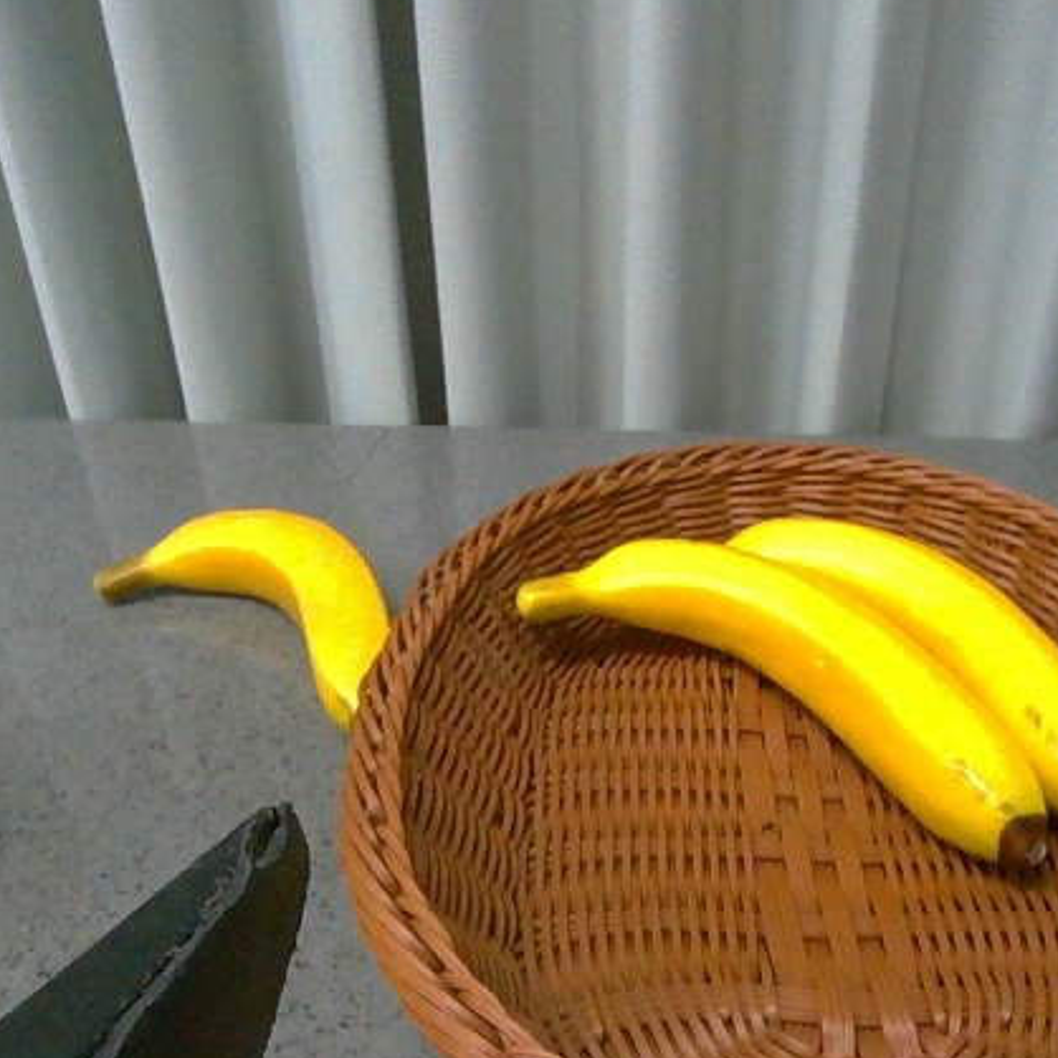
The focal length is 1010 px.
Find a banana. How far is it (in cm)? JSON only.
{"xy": [849, 664], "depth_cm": 32.9}
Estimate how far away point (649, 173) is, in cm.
57.6
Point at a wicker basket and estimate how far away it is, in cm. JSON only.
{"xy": [677, 940], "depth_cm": 27.3}
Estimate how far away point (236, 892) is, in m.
0.084
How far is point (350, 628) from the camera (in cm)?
37.1
